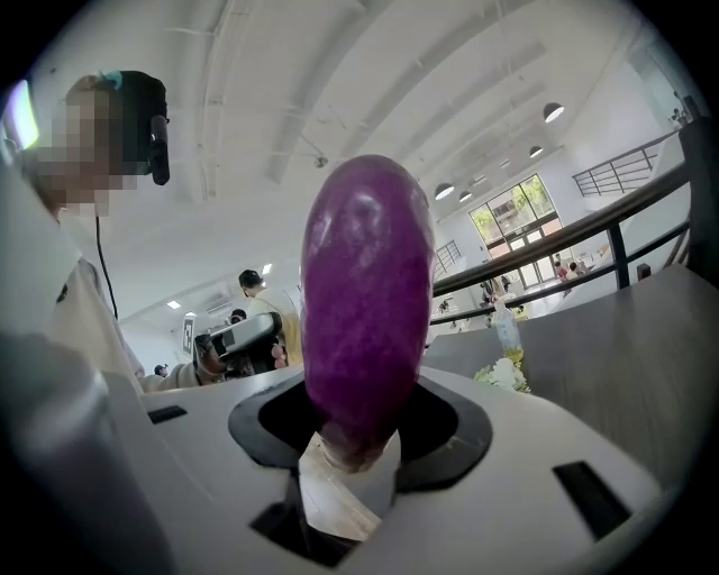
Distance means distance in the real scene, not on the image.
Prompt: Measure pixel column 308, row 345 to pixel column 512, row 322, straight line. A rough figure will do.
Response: roughly 0.6 metres

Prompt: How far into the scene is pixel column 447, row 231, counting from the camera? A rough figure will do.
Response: Its depth is about 6.4 metres.

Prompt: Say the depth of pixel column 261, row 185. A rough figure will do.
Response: That's 2.4 metres.

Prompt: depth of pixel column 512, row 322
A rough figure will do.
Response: Depth: 0.4 metres.

